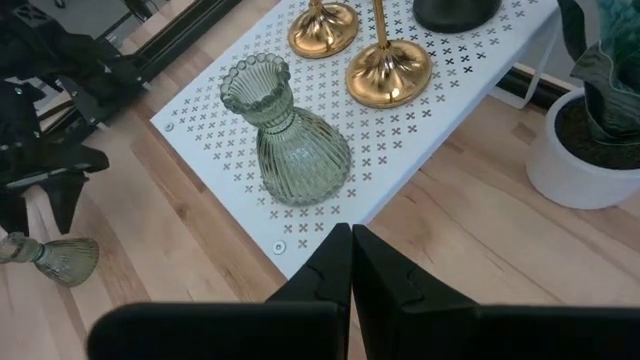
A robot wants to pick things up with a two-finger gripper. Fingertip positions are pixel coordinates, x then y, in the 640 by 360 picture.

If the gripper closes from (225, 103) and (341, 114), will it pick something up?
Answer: Yes

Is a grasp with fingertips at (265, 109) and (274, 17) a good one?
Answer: No

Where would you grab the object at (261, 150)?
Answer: [[236, 151], [324, 93]]

